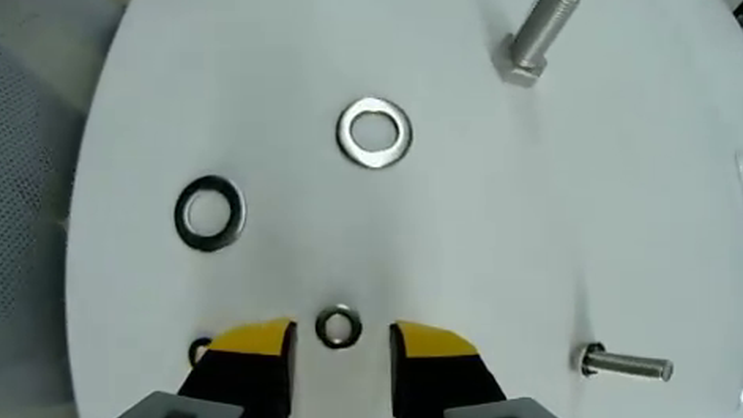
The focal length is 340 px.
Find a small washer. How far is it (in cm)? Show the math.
Pixel: (374, 160)
Endpoints: (341, 116), (408, 150)
Span in pixels = √((408 - 341)² + (150 - 116)²) = 75 px
Real span ≈ 3.4 cm
Depth = focal length · real span / span in pixels = 340 · 3.4 / 75 = 15.4 cm
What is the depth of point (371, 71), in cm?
16.4
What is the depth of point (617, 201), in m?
0.14
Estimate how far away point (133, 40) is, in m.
0.18
